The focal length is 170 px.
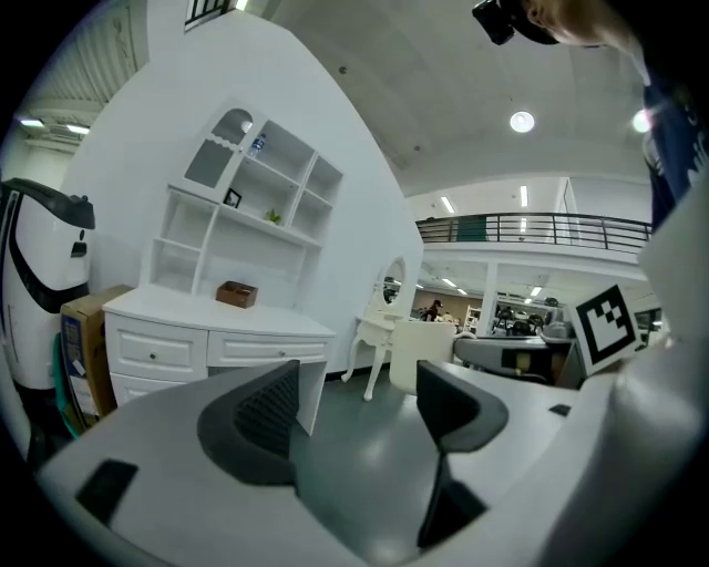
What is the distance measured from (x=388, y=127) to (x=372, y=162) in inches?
131.50

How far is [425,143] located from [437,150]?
0.392 meters

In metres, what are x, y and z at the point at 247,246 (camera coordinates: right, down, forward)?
(-0.759, -0.252, 1.033)

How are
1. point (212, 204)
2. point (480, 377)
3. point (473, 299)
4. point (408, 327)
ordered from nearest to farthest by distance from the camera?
1. point (480, 377)
2. point (408, 327)
3. point (212, 204)
4. point (473, 299)

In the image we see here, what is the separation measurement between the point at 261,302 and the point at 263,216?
619 mm

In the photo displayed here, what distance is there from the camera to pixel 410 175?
4886 mm

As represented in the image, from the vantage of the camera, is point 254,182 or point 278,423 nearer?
point 278,423

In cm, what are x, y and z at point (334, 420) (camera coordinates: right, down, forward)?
(-17.7, 108.2, 108.6)

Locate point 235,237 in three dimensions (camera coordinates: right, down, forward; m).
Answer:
(-0.819, -0.304, 0.967)

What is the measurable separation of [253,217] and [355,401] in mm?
1714

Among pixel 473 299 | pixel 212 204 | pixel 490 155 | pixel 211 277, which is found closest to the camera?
pixel 212 204

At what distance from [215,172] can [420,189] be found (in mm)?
5449

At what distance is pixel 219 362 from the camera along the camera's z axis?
48.9cm

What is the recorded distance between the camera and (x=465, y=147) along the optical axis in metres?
3.353

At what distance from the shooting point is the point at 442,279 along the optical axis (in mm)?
5703

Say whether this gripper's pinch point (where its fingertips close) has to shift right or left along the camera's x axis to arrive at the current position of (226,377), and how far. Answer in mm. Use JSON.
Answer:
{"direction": "left", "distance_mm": 64}

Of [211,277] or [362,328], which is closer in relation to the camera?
[211,277]

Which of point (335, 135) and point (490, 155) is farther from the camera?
point (490, 155)

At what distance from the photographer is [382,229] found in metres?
1.932

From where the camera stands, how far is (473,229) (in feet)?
12.777

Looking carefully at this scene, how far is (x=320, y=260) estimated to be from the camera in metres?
1.176

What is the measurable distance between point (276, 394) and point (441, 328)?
18.2 cm

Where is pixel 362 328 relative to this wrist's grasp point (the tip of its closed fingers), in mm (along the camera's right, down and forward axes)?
(58, 437, 1631)

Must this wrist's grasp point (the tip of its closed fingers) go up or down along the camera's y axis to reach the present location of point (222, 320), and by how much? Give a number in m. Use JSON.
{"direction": "down", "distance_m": 0.099}

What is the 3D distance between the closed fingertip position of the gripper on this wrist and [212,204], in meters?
1.014

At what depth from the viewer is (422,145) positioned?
3.865 metres

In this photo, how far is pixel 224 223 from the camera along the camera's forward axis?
2.947 ft
